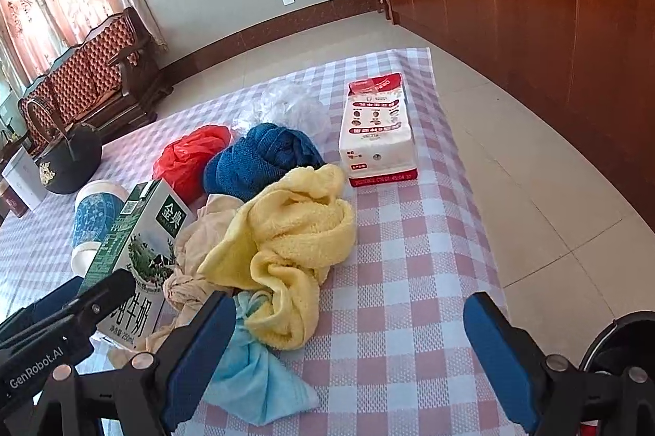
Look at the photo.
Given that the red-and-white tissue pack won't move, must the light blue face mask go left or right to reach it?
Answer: Right
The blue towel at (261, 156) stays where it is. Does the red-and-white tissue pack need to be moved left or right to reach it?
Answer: Left
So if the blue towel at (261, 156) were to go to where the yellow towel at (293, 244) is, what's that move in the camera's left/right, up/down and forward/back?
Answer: 3.8 centimeters to the right; 5.7 centimeters down; 7.5 centimeters back
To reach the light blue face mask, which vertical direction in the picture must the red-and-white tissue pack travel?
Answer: Down
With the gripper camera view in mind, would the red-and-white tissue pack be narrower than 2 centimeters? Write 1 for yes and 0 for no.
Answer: 0
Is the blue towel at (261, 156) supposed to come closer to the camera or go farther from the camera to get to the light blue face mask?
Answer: Closer
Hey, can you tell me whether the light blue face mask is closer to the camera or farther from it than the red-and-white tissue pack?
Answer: Closer
